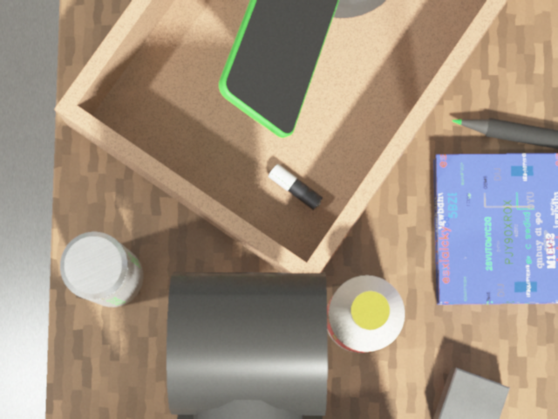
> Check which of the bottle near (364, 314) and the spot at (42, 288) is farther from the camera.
spot at (42, 288)
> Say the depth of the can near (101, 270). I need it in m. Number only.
1.062
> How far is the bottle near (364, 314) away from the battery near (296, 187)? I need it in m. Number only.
0.181
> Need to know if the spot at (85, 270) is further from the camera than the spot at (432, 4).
no
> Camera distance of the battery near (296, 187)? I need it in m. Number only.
1.187
